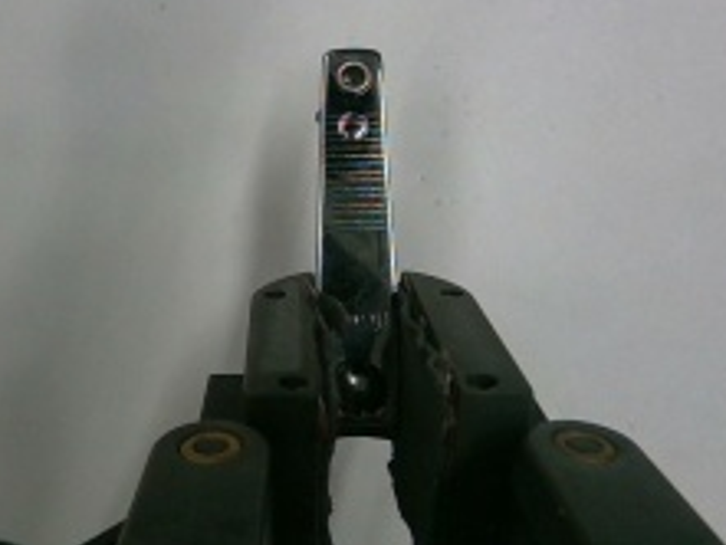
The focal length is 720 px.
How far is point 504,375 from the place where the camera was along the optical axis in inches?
3.02

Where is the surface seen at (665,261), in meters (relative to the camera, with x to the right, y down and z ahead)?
(0.056, -0.002, 0.139)

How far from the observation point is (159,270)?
0.438ft

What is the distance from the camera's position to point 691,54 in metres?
0.147

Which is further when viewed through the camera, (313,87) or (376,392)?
(313,87)

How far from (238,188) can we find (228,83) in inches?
0.84

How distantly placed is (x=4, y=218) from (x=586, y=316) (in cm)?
11.3

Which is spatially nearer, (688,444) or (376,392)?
(376,392)

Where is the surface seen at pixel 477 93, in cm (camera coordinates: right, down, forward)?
(2.2, -3.4, 14.3)

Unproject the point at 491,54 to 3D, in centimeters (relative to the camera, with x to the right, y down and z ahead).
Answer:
(2.4, -4.2, 14.4)

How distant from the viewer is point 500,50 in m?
0.145

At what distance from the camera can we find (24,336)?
13.0 cm

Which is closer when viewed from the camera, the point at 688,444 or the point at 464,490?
the point at 464,490

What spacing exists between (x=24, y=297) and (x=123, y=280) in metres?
0.019

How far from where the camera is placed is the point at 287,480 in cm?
7.5

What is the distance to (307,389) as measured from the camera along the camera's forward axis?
7.5 cm

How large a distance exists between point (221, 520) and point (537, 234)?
96mm

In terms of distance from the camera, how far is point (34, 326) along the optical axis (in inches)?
5.13

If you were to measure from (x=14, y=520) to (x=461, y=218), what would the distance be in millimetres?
101

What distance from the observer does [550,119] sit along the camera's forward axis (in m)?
0.143
